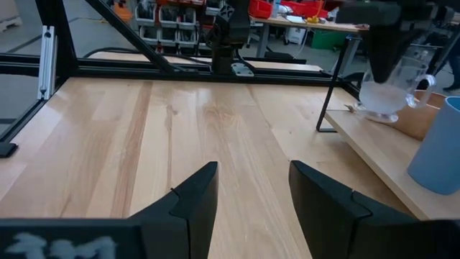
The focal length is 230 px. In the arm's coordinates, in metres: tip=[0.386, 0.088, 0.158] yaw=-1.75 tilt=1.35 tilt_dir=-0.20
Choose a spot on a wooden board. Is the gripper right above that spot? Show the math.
Wooden board: pixel (385, 147)
Where the gripper would land: below the picture
Gap right in the picture ≈ 0.250 m
Gap up in the picture ≈ 0.210 m
Picture right, in the arm's axes = (cos(yaw), sin(yaw)) = (cos(-1.75), sin(-1.75)) = (-0.178, -0.984)
Picture up, in the arm's axes = (-sin(yaw), cos(yaw)) = (0.984, -0.178)
Move = gap right × picture right + gap up × picture up = 0.250 × (-0.178, -0.984) + 0.210 × (0.984, -0.178) = (0.162, -0.283) m
New position = tip + move = (0.386, 0.088) + (0.162, -0.283) = (0.548, -0.195) m
Length of the move = √(0.162² + (-0.283)²) = 0.326 m
Lined up (within 0.02 m)? 0.326 ≥ 0.02, so no
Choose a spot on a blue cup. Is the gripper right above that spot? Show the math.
Blue cup: pixel (433, 169)
Where the gripper would land: below the picture
Gap right in the picture ≈ 0.254 m
Gap up in the picture ≈ 0.131 m
Picture right, in the arm's axes = (cos(yaw), sin(yaw)) = (cos(-1.75), sin(-1.75)) = (-0.178, -0.984)
Picture up, in the arm's axes = (-sin(yaw), cos(yaw)) = (0.984, -0.178)
Move = gap right × picture right + gap up × picture up = 0.254 × (-0.178, -0.984) + 0.131 × (0.984, -0.178) = (0.084, -0.273) m
New position = tip + move = (0.386, 0.088) + (0.084, -0.273) = (0.470, -0.185) m
Length of the move = √(0.084² + (-0.273)²) = 0.286 m
Lined up (within 0.02 m)? 0.286 ≥ 0.02, so no
